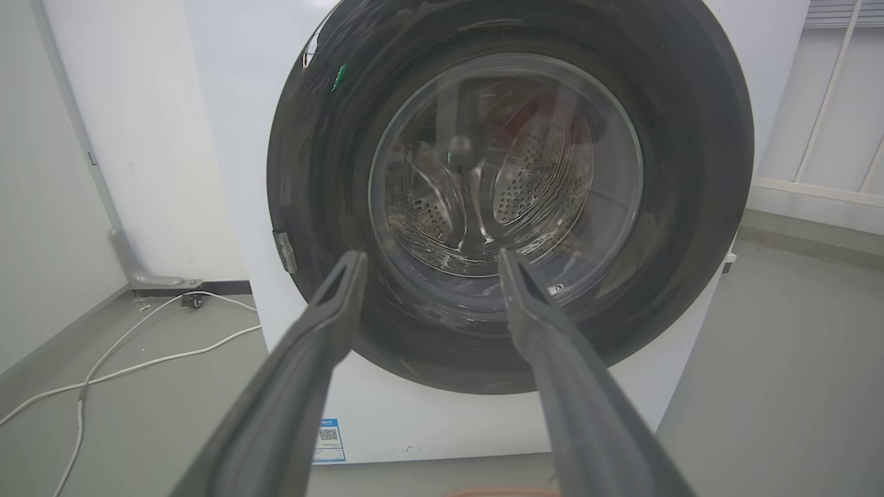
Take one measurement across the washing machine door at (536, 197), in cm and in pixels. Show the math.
Real span ≈ 48.8 cm
Edges: (268, 197), (746, 197)
Apparent span = 746 - 268 = 478 px
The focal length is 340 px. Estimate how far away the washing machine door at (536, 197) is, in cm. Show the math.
Depth = focal length · real span / apparent span = 340 · 48.8 / 478 = 34.7 cm
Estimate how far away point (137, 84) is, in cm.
81.0
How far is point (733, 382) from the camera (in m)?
0.745
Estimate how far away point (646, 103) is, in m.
0.322
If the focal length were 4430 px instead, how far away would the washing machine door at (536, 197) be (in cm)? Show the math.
Depth = focal length · real span / apparent span = 4430 · 48.8 / 478 = 452.3 cm
